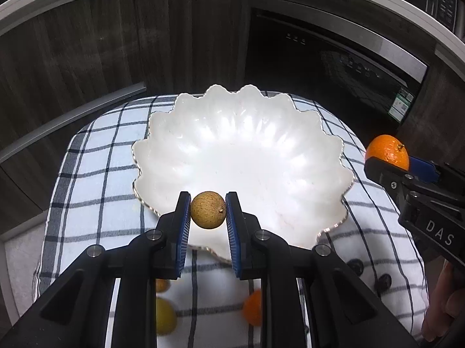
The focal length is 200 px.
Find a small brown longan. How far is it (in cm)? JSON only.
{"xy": [208, 209], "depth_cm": 10.3}
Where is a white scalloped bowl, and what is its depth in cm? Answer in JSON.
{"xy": [275, 134], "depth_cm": 32.6}
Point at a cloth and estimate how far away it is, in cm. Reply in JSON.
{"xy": [93, 186], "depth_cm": 26.4}
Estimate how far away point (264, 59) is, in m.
0.65
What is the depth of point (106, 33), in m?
0.42
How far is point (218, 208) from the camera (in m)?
0.10
